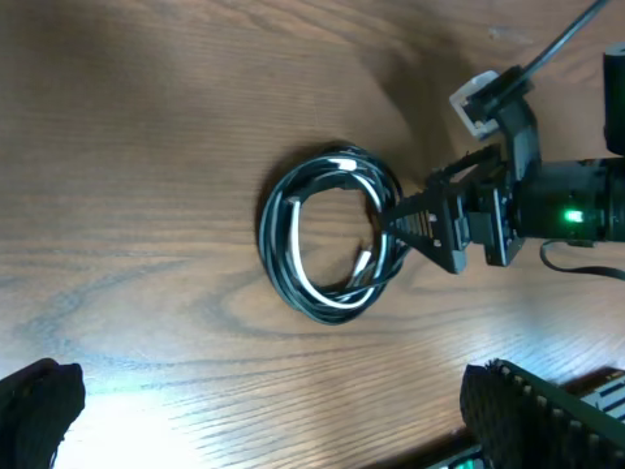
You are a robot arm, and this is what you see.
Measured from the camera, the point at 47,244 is 24.9 cm away.
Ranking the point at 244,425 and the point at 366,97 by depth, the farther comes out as the point at 366,97.
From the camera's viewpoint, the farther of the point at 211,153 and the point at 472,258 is the point at 472,258.
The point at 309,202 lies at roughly 35.8 cm from the camera.
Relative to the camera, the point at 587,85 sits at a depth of 62.1 cm.
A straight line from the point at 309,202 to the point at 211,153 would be 9.2 cm long.
